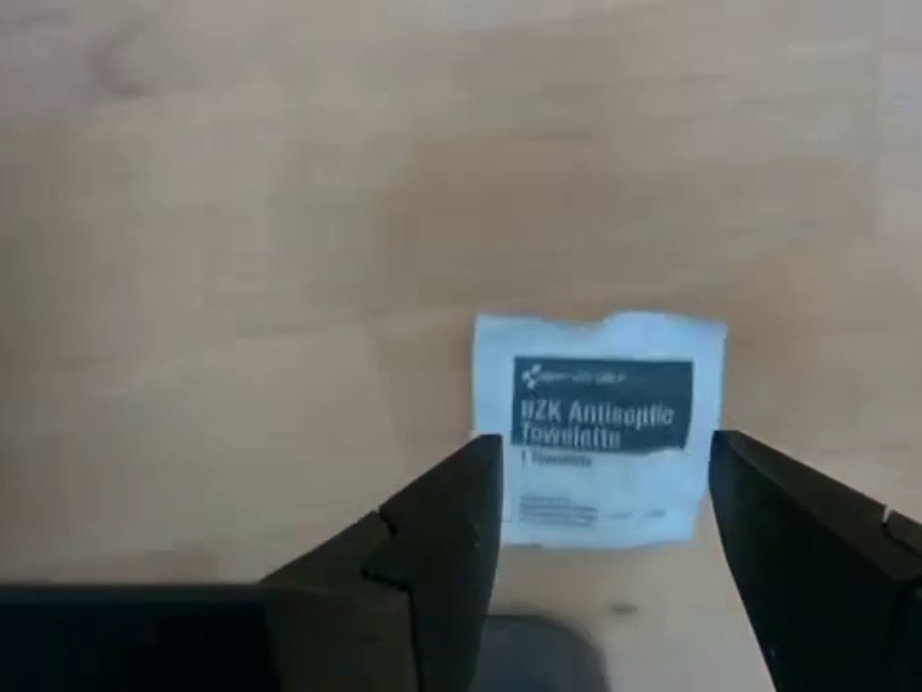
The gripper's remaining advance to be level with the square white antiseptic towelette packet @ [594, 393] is 0.8 in.
